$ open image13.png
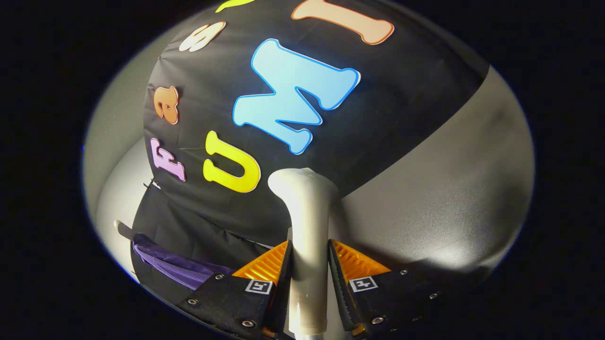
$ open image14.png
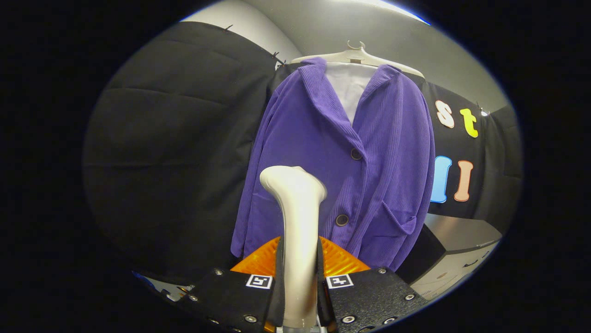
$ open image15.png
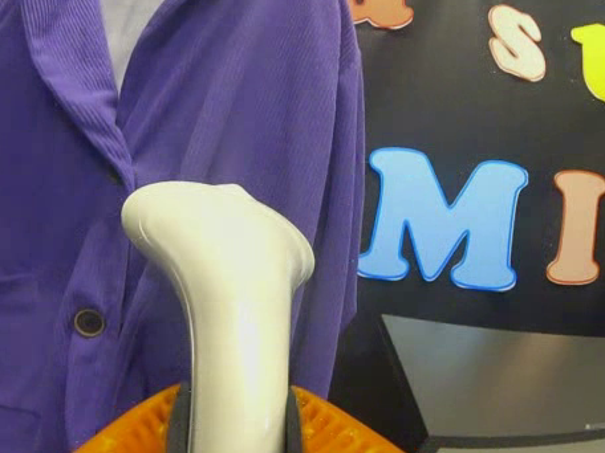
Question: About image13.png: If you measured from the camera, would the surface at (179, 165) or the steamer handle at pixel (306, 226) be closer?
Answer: The steamer handle at pixel (306, 226)

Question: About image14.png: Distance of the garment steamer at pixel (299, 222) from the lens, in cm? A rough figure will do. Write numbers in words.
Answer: Thirteen centimetres

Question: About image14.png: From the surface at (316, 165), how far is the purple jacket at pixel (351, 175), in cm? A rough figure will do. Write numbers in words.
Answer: Six centimetres

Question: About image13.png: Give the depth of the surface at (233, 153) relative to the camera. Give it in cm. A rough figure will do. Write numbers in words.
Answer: Fifty-four centimetres

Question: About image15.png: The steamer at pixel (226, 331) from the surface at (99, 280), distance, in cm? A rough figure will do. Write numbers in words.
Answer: Sixteen centimetres

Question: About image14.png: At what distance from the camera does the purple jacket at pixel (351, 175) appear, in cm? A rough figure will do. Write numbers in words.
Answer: Twenty-three centimetres

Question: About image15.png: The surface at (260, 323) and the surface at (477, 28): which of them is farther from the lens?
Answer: The surface at (477, 28)

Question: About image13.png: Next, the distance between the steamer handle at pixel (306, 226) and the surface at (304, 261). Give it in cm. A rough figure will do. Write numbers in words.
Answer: Four centimetres

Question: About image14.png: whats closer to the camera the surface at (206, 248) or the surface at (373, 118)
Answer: The surface at (373, 118)

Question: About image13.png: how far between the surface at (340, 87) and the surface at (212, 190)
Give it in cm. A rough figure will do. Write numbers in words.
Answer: Seventy-nine centimetres

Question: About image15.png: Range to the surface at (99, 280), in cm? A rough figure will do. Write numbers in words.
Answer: Twenty-six centimetres

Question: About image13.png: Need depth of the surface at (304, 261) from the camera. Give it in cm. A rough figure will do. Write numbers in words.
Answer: Eleven centimetres

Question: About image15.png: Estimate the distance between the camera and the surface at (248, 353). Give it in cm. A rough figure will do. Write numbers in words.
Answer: Thirteen centimetres

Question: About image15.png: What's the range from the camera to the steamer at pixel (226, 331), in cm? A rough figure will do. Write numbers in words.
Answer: Thirteen centimetres

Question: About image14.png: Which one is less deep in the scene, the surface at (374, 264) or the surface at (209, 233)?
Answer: The surface at (374, 264)

